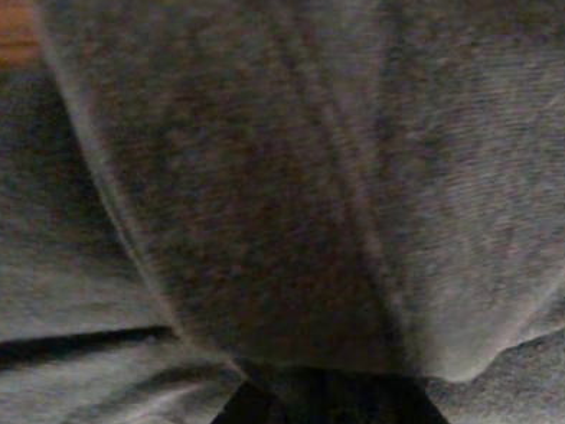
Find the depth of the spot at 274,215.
about 3.8 inches
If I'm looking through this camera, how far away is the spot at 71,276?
about 4.3 inches
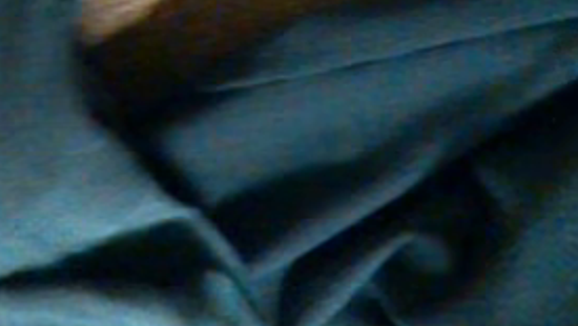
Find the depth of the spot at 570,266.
about 5.1 inches
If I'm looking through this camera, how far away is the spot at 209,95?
about 5.1 inches
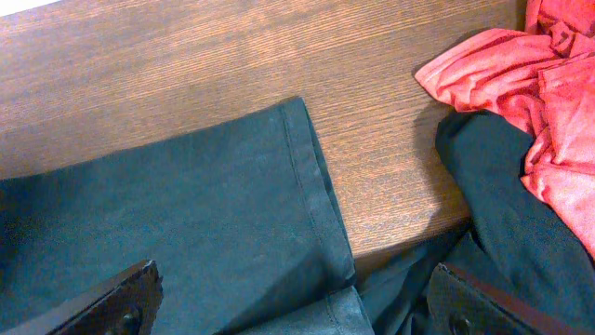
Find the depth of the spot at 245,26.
about 12.9 inches
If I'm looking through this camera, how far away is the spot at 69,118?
about 12.8 inches
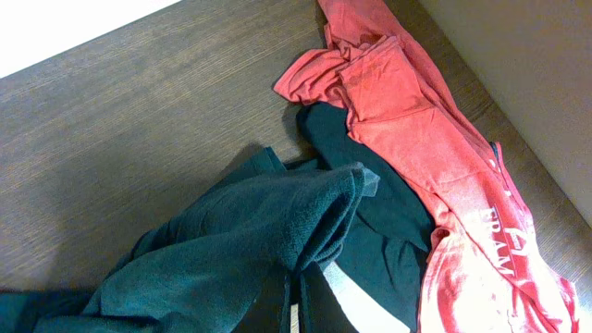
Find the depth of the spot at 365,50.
about 18.1 inches
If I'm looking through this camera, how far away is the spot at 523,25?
about 16.8 inches
